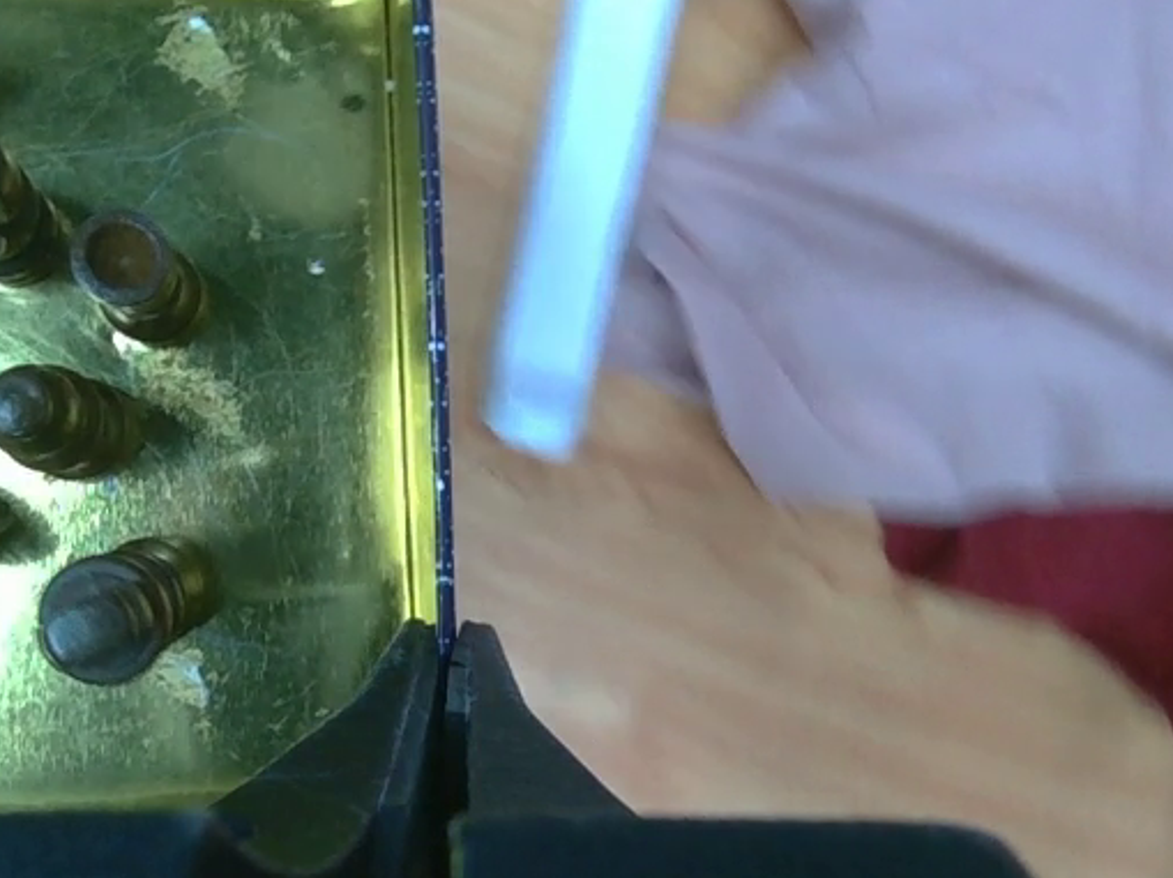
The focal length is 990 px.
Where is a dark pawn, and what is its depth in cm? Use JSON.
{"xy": [130, 598], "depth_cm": 14.1}
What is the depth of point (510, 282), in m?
0.331
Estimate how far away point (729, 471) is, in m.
0.344
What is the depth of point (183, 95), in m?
0.172
